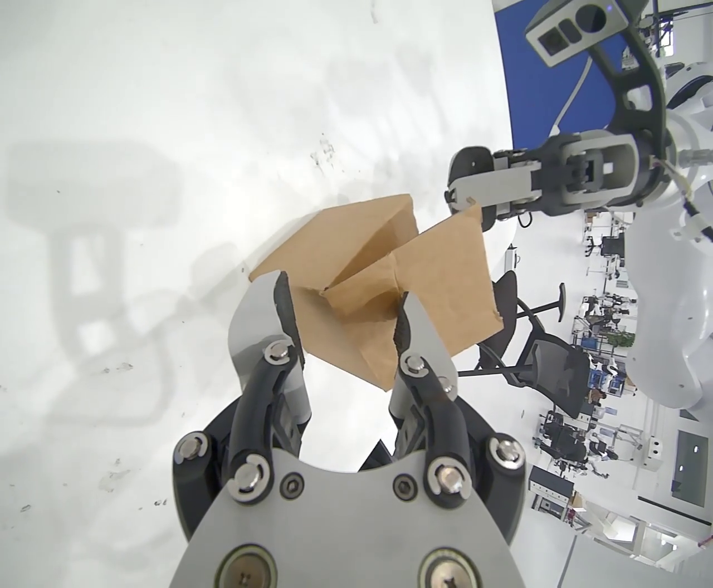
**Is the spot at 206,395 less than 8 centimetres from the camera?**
No

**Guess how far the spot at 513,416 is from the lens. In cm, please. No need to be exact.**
Approximately 379 centimetres.

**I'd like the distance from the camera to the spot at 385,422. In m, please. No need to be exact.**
Close to 0.31 metres.

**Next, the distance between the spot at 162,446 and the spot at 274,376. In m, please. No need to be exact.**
0.13 metres or so.

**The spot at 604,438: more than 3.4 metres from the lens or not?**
Yes

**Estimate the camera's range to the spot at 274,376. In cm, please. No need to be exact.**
About 8 centimetres.

